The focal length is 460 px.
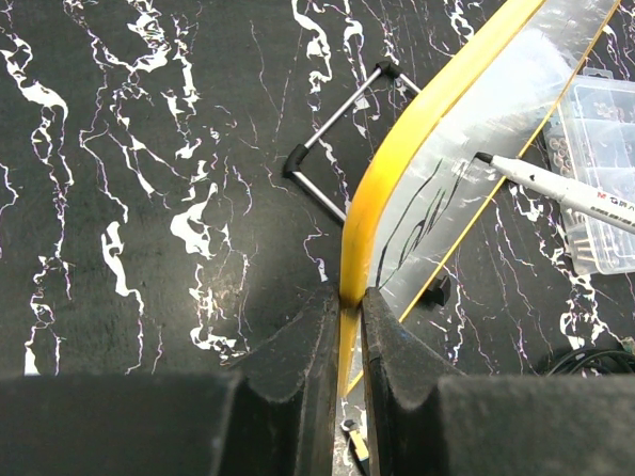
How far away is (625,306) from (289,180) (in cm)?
36.0

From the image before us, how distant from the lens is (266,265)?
353 mm

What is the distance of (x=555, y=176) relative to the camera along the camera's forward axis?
163 mm

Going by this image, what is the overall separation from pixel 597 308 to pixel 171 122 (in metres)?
0.42

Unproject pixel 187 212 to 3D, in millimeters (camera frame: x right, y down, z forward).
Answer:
(-95, -18, 347)

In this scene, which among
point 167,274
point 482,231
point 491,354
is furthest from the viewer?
point 482,231

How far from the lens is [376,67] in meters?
0.42

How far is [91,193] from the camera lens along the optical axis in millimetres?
332

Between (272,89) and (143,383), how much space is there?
1.257 feet

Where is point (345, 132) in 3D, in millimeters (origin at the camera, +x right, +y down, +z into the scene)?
(25, -91, 400)

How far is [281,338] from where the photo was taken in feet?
0.32

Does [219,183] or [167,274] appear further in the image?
[219,183]

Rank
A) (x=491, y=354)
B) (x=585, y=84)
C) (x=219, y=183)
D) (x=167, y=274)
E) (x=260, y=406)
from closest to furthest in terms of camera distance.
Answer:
(x=260, y=406) → (x=167, y=274) → (x=219, y=183) → (x=491, y=354) → (x=585, y=84)

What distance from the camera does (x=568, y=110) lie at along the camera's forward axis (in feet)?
1.43

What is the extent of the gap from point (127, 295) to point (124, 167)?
92mm

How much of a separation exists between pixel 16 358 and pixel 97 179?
0.12m

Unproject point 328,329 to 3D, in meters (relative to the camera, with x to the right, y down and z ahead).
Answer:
(0.003, 0.020, 0.102)

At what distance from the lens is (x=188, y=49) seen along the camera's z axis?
14.92 inches

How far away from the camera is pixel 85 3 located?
365 mm

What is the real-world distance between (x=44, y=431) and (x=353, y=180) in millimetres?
368

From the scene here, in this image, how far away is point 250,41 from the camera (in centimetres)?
39.6

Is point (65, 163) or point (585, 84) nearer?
point (65, 163)
